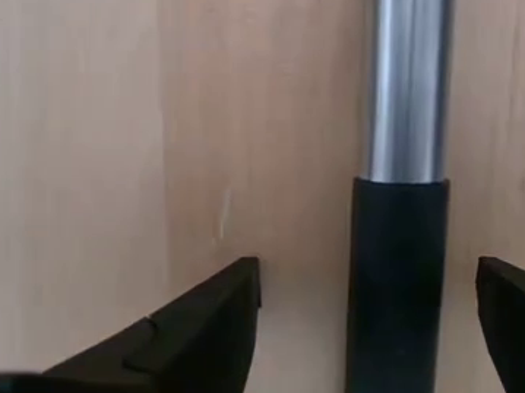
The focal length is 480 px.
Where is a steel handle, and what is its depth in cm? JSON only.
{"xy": [407, 48], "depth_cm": 9.3}
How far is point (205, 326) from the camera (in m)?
0.072
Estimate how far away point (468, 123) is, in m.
0.112
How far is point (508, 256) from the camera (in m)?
0.120
